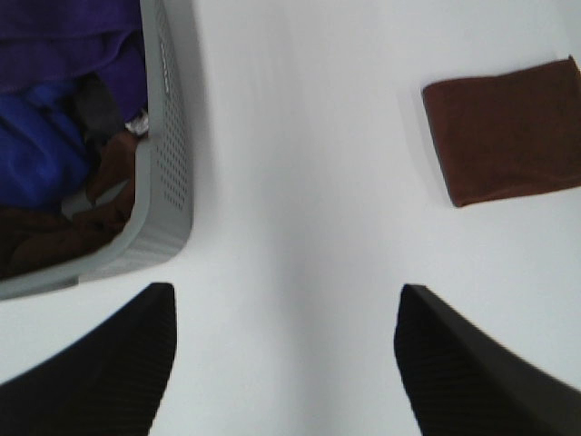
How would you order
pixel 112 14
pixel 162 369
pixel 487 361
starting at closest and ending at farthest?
pixel 487 361 < pixel 162 369 < pixel 112 14

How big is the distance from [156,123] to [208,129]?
0.171 metres

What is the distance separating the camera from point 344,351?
1.459 ft

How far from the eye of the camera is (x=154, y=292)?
10.7 cm

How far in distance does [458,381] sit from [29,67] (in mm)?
423

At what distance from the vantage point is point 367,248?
46.6 cm

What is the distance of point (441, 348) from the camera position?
93 millimetres

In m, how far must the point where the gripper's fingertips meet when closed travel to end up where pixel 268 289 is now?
0.341

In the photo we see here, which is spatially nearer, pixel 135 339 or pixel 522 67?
pixel 135 339

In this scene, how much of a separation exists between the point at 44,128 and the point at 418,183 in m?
0.367

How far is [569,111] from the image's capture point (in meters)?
0.496

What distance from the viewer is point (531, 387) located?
0.242 feet

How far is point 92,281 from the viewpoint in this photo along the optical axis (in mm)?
456

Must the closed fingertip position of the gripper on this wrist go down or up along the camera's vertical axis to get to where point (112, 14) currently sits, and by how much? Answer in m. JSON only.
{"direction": "up", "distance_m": 0.191}

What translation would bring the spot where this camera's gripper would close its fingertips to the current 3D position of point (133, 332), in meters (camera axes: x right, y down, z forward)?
(-0.031, -0.005, -0.031)

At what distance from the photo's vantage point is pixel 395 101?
49.8 cm

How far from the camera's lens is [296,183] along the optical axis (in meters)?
0.479

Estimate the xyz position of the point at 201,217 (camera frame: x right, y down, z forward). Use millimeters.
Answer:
(-91, 20, 470)

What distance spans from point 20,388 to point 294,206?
0.407 m

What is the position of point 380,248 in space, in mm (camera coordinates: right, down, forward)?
(96, 52, 466)

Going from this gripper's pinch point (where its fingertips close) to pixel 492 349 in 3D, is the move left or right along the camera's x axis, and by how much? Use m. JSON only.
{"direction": "right", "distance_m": 0.039}

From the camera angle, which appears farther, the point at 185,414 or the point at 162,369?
the point at 185,414

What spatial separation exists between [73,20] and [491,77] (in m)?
0.427

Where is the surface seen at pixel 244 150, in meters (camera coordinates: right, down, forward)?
(-0.048, -0.052, 0.486)

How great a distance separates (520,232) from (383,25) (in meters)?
0.272

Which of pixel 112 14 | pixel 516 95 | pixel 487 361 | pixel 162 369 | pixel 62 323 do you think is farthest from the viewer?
pixel 516 95

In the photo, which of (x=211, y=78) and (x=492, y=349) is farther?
(x=211, y=78)
